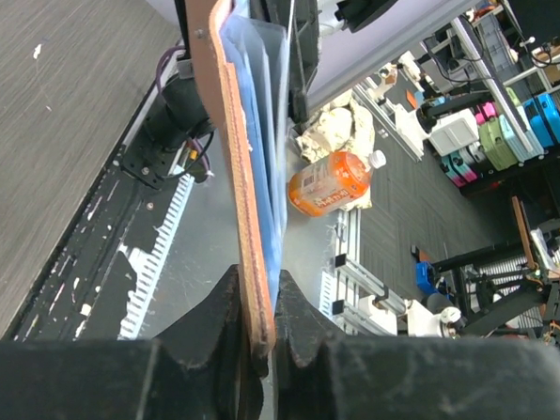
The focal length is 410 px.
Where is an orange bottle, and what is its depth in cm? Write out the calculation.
Position in the image: (330, 184)
Opposite edges: (326, 157), (349, 202)
Size in the image = √((349 − 326)² + (202 − 157)²) = 51 px
Physical size ≈ 9.8 cm
Distance = focal length × physical size / size in the image = 410 × 9.8 / 51 = 78.8 cm
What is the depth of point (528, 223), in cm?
268.7
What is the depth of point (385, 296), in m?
0.938
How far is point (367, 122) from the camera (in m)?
1.021
